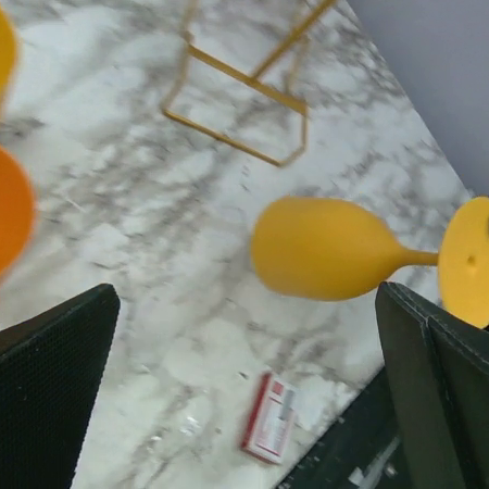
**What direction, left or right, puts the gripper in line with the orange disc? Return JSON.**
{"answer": "right"}

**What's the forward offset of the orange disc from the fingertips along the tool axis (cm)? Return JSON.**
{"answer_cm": 8.0}

